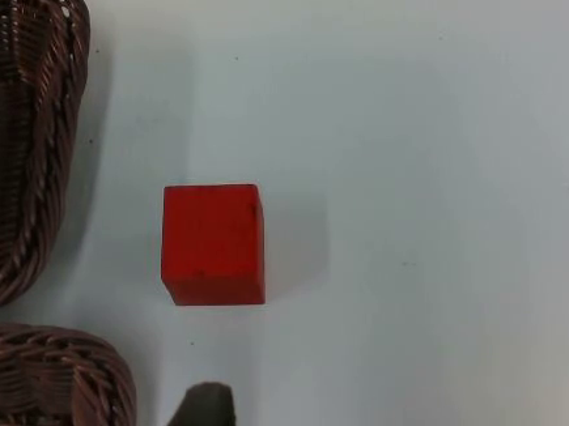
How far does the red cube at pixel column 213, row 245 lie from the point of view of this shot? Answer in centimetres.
Approximately 38.9 centimetres.
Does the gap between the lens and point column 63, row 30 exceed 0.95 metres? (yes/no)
no
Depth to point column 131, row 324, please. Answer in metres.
0.426 metres or so.
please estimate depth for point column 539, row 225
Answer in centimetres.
The depth is 44.0 centimetres.
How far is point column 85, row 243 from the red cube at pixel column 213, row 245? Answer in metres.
It's about 0.096 metres.
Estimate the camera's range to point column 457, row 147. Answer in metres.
Looks like 0.463 metres.
